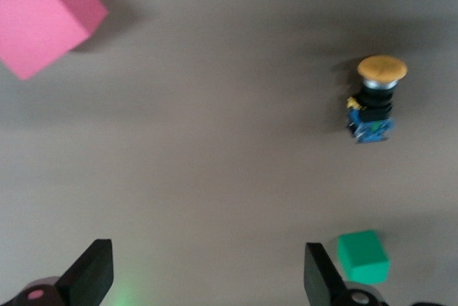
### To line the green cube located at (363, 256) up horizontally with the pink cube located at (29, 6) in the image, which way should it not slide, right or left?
right

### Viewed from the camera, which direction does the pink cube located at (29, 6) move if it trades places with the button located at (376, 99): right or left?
right

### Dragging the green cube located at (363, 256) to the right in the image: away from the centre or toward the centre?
away from the centre

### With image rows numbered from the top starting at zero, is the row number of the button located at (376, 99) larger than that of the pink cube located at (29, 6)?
yes

